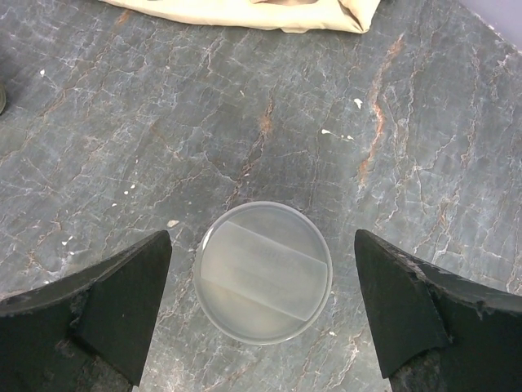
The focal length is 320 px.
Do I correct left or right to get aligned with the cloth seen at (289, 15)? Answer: Right.
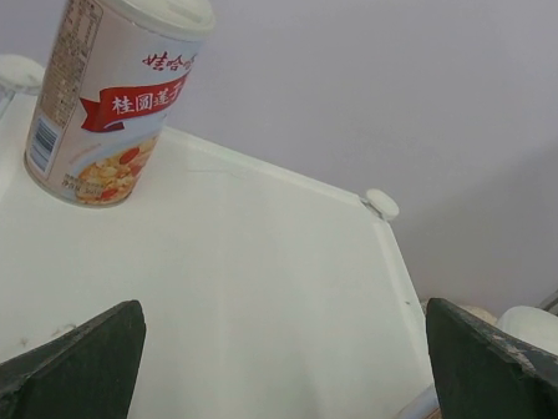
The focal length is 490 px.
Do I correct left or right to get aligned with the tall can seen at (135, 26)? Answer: Left.
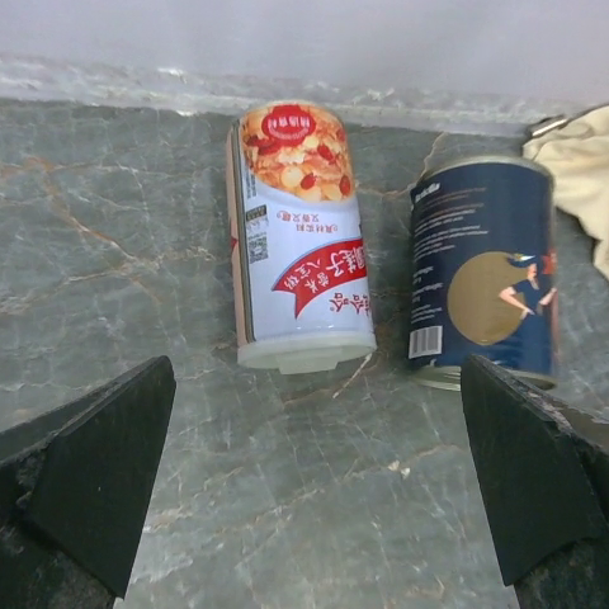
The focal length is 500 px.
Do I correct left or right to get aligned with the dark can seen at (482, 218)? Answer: Right.
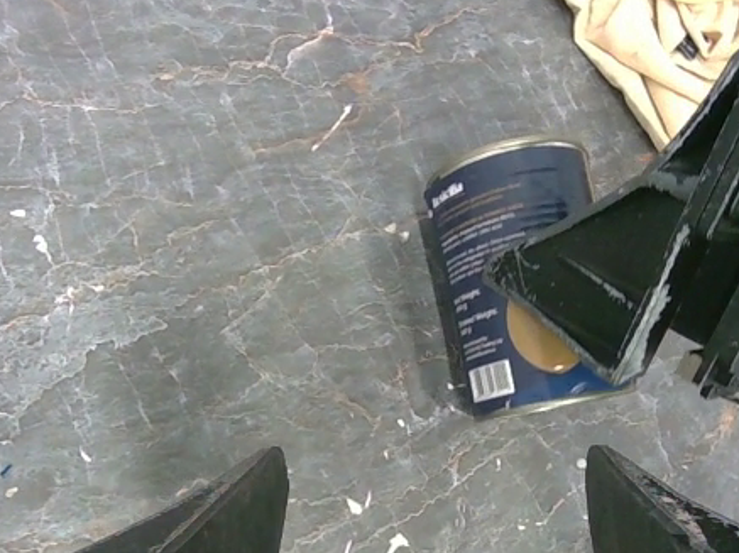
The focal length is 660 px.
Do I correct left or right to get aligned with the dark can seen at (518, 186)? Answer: Right.
